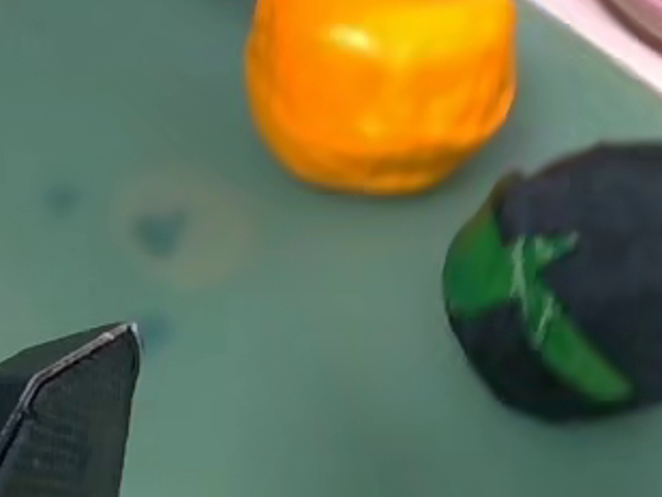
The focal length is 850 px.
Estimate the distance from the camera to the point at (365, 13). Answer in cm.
19.5 cm

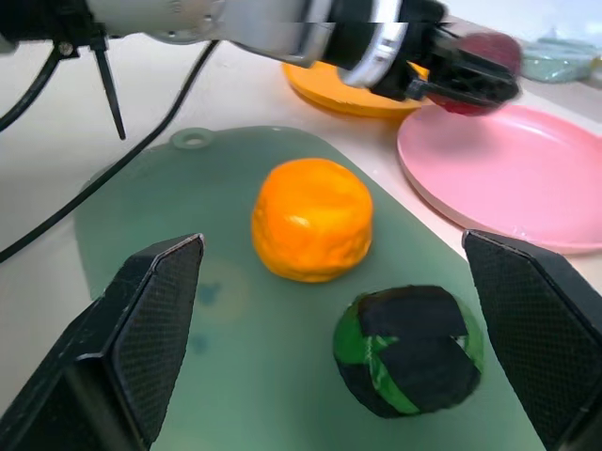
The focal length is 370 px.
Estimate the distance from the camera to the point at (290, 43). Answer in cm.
21.5 cm

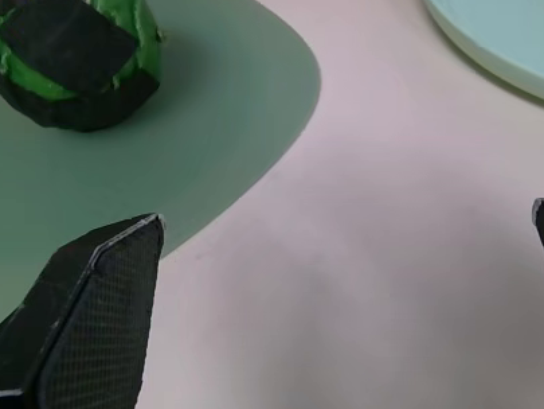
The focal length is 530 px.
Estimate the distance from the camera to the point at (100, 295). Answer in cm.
7.2 cm

